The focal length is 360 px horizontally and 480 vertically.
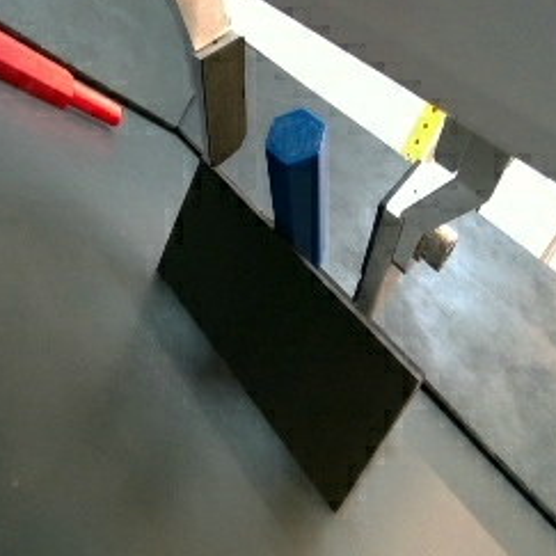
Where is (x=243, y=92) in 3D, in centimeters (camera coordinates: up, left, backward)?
(6.0, 1.5, -15.3)

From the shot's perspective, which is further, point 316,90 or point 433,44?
point 316,90

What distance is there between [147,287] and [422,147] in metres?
0.467

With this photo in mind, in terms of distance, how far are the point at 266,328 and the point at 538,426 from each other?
0.980 feet

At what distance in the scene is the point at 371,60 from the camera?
74 mm

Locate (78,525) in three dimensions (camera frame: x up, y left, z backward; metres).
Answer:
(-0.040, 0.043, -0.074)

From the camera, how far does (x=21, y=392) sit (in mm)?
87

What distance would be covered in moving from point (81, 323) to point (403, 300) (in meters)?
0.321

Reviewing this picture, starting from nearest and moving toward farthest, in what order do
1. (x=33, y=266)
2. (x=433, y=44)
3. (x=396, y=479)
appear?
(x=433, y=44)
(x=33, y=266)
(x=396, y=479)

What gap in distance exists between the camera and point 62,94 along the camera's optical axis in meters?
0.261

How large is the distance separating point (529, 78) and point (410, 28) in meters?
0.021

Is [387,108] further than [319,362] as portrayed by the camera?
Yes

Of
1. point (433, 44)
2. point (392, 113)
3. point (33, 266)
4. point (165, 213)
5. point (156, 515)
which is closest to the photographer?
point (433, 44)

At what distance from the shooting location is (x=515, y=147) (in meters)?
0.063

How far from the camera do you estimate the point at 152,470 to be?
9.6 centimetres

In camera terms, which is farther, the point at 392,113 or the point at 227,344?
the point at 392,113

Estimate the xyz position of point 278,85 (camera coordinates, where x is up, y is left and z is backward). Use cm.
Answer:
(21.9, 0.0, -54.6)

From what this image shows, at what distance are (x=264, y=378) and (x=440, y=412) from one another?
0.234m

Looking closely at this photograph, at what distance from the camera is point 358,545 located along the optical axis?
4.94 inches

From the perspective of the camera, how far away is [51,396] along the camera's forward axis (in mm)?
92

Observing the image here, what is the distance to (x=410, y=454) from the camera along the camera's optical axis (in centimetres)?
21.2

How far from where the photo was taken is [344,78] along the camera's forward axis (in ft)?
1.928

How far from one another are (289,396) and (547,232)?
0.460 metres
